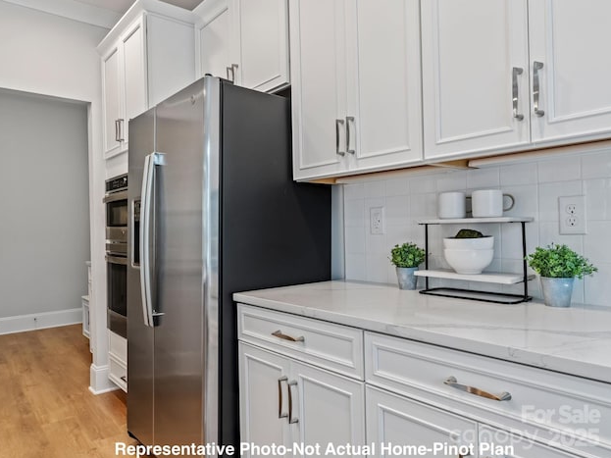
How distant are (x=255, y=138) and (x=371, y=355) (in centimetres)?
107

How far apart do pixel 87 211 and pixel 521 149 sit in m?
5.65

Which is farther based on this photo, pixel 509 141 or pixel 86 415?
pixel 86 415

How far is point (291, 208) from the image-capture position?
2.02 m

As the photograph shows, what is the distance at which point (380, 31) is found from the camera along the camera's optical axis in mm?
1600

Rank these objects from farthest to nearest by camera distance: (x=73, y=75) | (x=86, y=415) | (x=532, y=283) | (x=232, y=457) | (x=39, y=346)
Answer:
1. (x=39, y=346)
2. (x=73, y=75)
3. (x=86, y=415)
4. (x=232, y=457)
5. (x=532, y=283)

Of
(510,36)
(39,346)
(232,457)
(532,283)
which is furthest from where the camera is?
(39,346)

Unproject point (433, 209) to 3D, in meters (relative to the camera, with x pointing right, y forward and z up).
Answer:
(0.54, 1.81, 0.08)

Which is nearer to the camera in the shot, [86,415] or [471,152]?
[471,152]

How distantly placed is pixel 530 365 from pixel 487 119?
745 mm

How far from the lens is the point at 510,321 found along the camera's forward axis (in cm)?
118

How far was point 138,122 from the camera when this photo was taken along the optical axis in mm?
2259

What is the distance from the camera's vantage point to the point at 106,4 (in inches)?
129

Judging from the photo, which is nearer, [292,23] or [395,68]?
[395,68]

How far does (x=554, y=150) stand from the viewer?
131 centimetres

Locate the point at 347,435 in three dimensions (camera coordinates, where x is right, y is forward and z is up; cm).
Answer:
(13, 134, -65)

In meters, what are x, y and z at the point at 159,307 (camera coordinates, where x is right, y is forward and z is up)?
(-0.68, 2.02, -0.37)

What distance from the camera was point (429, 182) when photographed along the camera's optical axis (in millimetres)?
1829

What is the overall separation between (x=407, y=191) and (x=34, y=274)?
17.0 feet

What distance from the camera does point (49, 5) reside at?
10.3 feet

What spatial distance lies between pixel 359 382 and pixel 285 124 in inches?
47.9

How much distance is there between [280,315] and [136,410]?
1231 mm

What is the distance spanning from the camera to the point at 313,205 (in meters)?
2.12
